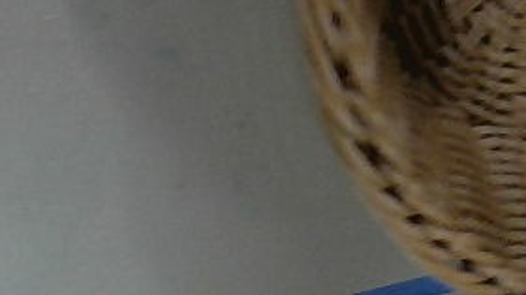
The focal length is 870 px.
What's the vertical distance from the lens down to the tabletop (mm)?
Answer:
298 mm
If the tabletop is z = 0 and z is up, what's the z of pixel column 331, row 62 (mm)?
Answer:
68 mm
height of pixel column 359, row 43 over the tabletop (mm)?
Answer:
69 mm
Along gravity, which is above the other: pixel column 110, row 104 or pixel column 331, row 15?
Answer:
Pixel column 331, row 15
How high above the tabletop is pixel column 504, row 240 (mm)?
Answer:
52 mm
